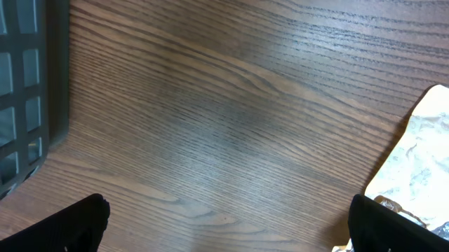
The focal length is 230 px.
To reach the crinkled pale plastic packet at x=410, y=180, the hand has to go right.
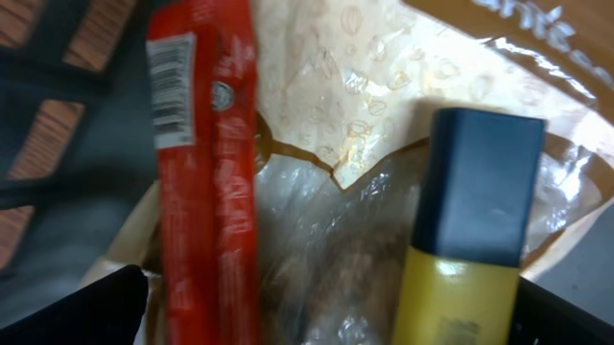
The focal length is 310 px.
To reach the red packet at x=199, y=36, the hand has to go left.
